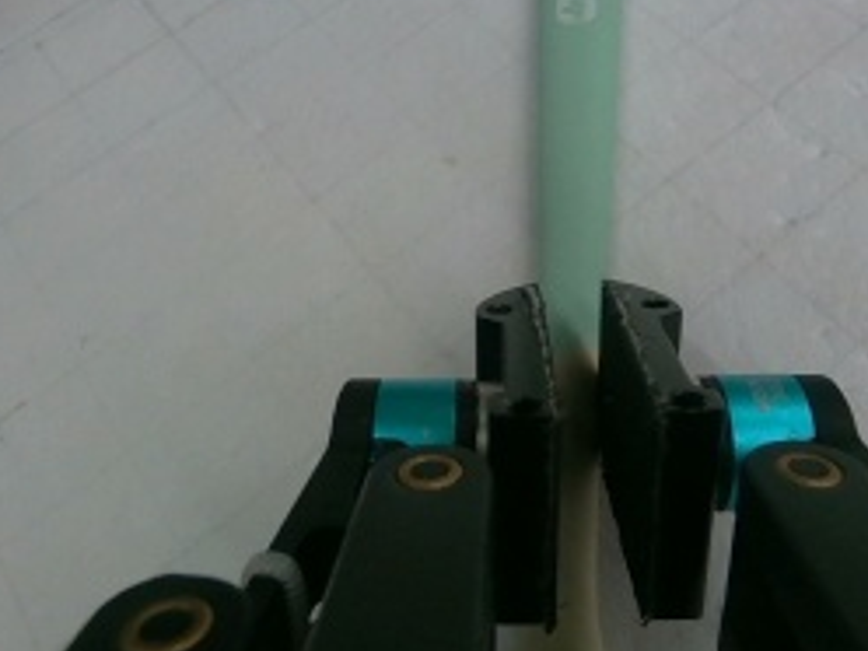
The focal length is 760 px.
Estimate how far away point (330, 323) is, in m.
0.125
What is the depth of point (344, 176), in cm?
13.8
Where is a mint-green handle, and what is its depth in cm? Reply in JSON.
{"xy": [582, 183], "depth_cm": 12.8}
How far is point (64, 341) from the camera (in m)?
0.131
